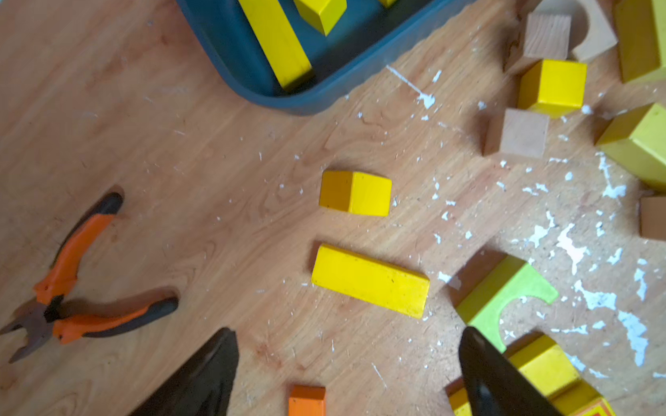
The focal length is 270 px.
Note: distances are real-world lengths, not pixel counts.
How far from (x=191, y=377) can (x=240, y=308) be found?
177 mm

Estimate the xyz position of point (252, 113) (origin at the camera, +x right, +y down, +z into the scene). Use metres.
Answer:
(-0.071, -0.079, 0.238)

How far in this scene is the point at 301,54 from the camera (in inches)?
8.40

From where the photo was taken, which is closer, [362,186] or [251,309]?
[362,186]

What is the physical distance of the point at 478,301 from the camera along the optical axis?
19.7cm

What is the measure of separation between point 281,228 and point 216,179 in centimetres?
7.3

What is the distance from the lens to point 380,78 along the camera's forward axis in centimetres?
22.1

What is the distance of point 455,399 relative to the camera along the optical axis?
214 mm

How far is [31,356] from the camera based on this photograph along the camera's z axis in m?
0.275

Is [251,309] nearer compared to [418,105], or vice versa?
[418,105]

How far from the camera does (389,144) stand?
22.2 centimetres

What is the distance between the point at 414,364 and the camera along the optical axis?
0.734ft

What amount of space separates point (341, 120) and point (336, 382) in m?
0.206

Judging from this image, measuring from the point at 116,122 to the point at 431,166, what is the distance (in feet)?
0.954

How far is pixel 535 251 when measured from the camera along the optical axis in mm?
207

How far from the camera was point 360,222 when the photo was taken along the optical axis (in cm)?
22.7

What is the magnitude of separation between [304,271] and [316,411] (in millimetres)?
100

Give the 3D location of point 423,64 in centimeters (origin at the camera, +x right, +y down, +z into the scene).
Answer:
(7.6, -11.3, 21.5)

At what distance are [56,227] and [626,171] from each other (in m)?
0.494

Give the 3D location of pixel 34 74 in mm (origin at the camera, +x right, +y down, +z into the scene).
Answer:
(-291, -123, 269)

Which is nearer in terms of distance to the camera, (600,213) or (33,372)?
(600,213)
